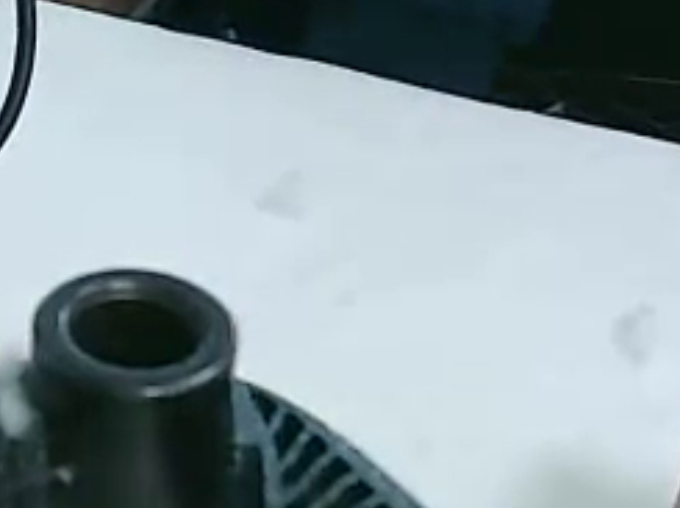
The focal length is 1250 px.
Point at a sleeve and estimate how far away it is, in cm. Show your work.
Position in the image: (129, 456)
Edges: (43, 467), (231, 467)
Apparent span = 231 - 43 = 188 px
Physical span ≈ 1.8 cm
Depth = focal length · physical span / apparent span = 1250 · 1.8 / 188 = 12.0 cm
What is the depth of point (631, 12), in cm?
60.7
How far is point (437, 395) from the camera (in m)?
0.325
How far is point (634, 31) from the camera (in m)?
0.617
